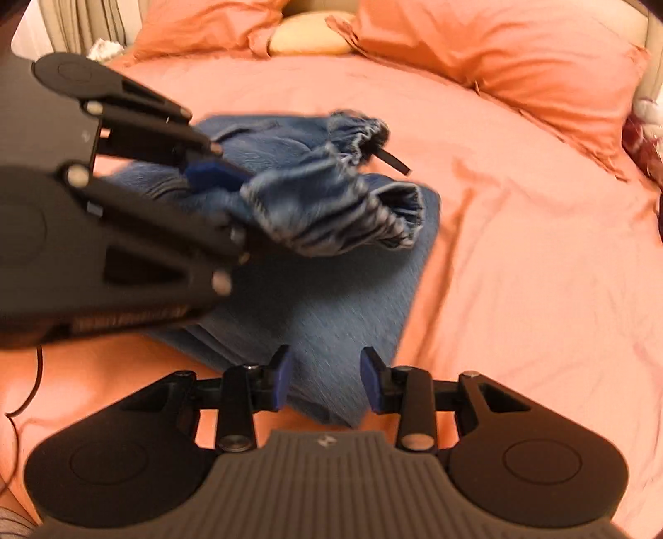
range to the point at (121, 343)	9.2 in
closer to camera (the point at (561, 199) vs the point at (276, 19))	The point at (561, 199)
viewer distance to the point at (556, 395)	8.1 in
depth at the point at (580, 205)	12.6 in
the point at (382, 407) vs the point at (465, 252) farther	The point at (465, 252)
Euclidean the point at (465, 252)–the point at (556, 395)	6.3 in
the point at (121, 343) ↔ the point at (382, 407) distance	10.1 in
